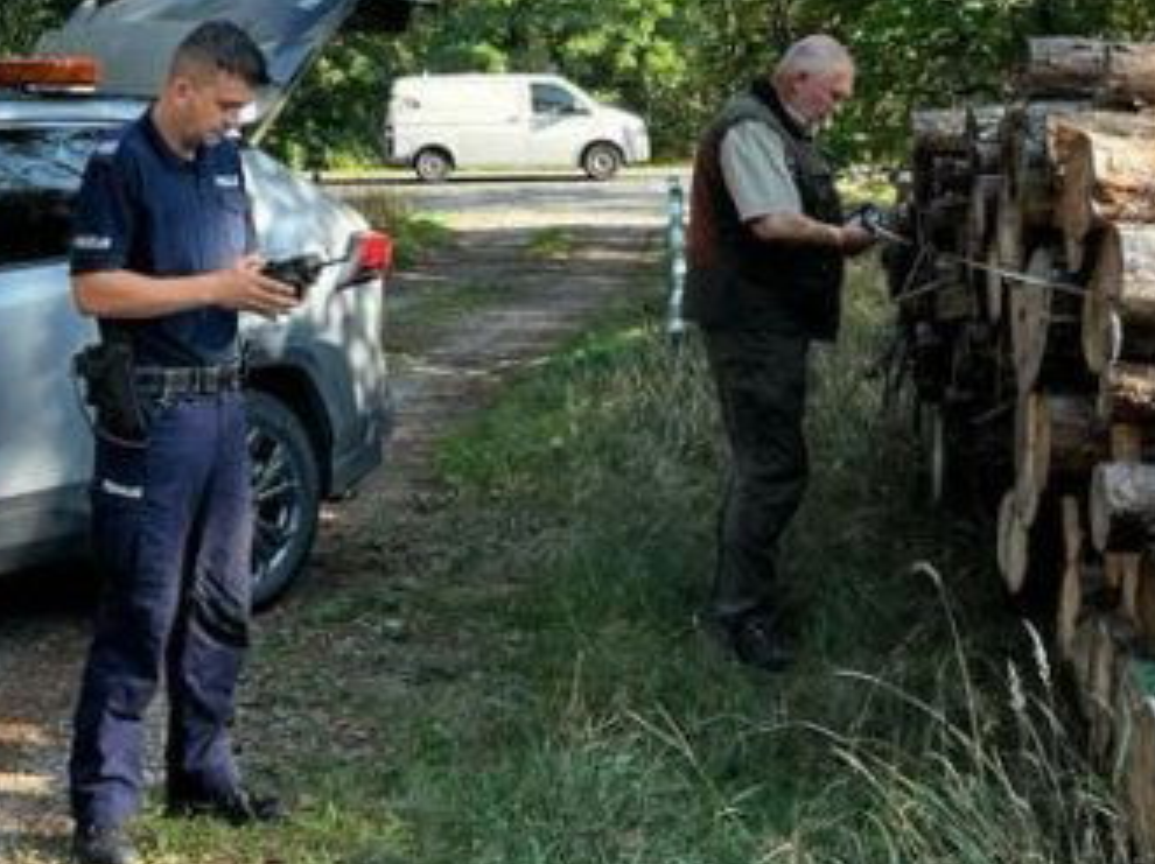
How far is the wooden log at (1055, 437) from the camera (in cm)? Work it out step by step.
Edges: (1041, 392), (1041, 494)
Physical size ≈ 26.5 cm
Apparent size = 494 − 392 = 102 px
Focal length ≈ 2170 px
Depth = focal length × physical size ÷ apparent size = 2170 × 26.5 ÷ 102 = 563.8 cm
